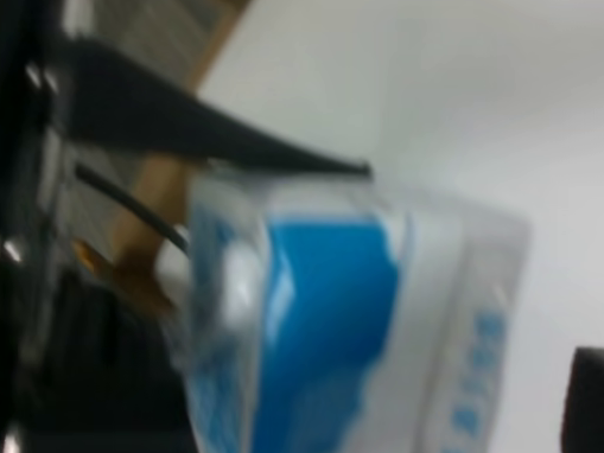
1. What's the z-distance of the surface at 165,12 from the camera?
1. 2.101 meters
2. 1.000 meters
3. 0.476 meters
1
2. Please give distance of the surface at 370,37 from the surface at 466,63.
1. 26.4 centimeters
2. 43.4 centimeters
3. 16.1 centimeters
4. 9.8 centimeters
4
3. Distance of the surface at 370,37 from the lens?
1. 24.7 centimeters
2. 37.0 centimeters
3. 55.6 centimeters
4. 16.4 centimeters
3
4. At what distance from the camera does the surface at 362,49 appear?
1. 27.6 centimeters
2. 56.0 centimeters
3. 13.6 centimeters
2
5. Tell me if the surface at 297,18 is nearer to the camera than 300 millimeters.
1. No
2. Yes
1
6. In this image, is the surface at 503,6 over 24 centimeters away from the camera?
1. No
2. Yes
2
